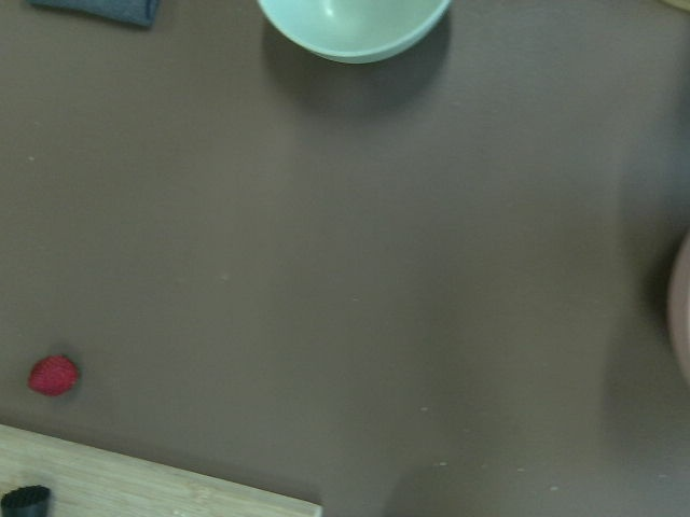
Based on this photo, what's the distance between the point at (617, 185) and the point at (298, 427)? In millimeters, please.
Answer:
273 millimeters
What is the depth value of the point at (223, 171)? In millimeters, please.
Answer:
371 millimeters
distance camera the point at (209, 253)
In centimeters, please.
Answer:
37.4 centimeters
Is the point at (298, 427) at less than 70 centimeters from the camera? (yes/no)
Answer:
yes
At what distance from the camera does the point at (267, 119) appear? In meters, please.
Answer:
0.365 meters
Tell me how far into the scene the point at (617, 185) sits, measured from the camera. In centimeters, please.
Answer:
32.2 centimeters
